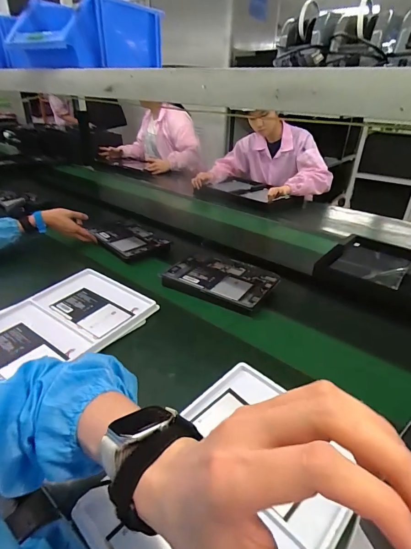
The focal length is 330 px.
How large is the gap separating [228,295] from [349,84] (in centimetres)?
47.4

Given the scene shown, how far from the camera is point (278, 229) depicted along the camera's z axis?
4.058 ft

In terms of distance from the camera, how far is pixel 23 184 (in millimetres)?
1547

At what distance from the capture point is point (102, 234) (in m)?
1.058

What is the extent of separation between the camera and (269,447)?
143mm

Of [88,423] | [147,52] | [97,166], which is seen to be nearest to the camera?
[88,423]

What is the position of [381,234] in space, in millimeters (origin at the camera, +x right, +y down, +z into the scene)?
(673, -153, 1265)

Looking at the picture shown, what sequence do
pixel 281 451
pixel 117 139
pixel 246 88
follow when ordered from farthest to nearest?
pixel 117 139 > pixel 246 88 > pixel 281 451

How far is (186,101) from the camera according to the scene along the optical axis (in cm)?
55.4

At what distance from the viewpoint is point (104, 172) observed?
1956mm

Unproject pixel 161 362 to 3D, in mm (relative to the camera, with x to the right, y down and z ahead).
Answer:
(-83, 167, 627)

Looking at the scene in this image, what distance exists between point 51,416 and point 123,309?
42.7 centimetres

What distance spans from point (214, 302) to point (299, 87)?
474 millimetres

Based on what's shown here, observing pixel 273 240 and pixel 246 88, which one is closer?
pixel 246 88

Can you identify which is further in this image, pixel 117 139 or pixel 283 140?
pixel 117 139

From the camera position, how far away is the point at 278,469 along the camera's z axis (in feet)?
0.437

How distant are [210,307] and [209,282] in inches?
2.90

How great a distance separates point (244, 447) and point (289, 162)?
1.654 m

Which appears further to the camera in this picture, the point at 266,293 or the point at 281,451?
the point at 266,293

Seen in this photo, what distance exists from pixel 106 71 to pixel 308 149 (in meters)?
1.124

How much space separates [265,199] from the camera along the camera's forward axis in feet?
4.730

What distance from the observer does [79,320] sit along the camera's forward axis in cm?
68.8

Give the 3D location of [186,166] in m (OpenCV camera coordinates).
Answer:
(-0.120, -0.667, 2.042)
